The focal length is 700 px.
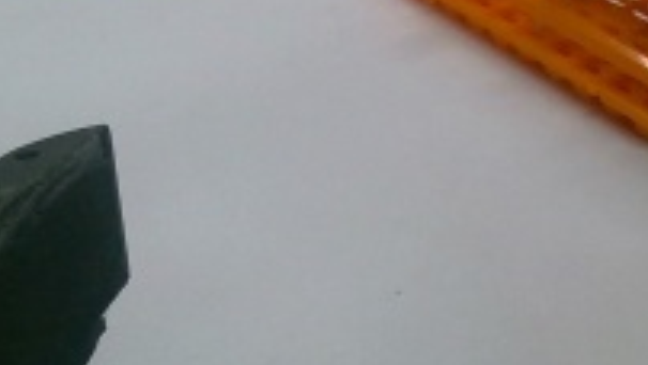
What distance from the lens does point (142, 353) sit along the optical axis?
0.783 feet

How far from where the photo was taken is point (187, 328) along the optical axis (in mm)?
249

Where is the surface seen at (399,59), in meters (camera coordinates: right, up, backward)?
(0.046, 0.075, -0.418)

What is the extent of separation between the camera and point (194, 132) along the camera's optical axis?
0.331m

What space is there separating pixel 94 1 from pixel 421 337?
0.904 feet

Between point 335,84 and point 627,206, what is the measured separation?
167mm

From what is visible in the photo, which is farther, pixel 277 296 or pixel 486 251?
pixel 486 251

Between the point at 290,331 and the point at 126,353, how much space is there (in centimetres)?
5.5

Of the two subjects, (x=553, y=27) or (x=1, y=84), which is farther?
(x=553, y=27)

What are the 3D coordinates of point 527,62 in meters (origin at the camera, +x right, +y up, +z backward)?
(0.133, 0.078, -0.440)

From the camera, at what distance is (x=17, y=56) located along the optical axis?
1.157ft

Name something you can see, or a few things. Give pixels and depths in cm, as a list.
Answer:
- orange tube rack (611, 36): 38.7 cm

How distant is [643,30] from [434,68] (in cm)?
12.8

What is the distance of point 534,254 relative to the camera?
12.05 inches

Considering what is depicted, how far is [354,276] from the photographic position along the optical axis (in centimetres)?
28.0

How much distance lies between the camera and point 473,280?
0.944ft

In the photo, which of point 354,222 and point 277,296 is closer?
point 277,296

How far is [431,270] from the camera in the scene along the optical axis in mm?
288
